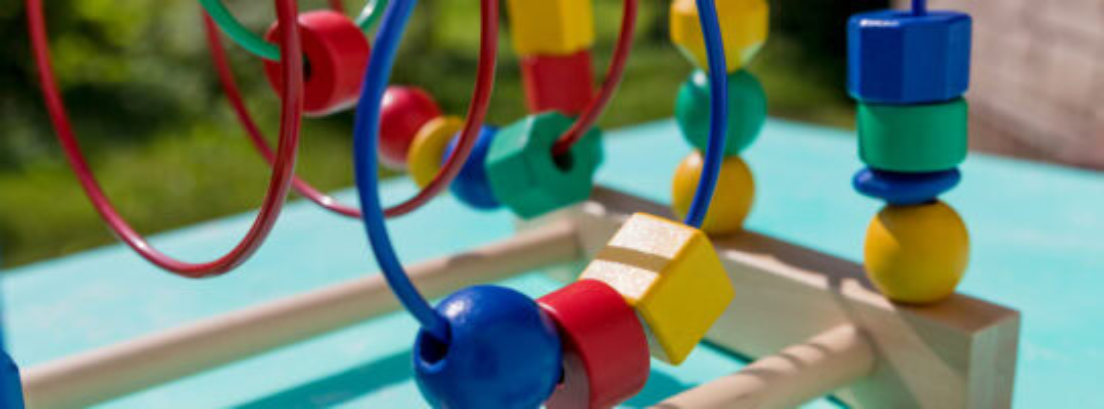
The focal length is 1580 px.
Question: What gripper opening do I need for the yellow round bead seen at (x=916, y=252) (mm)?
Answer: 19 millimetres

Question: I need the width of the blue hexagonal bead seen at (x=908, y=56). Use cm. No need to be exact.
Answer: 2 centimetres

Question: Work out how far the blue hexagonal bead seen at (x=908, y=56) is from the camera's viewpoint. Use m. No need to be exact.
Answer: 0.28 metres

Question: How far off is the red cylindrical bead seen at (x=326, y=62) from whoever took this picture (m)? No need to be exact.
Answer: 0.33 metres

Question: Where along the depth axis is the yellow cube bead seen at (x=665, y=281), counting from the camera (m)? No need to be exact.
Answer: 0.26 metres

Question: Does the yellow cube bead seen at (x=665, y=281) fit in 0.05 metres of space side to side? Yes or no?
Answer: Yes

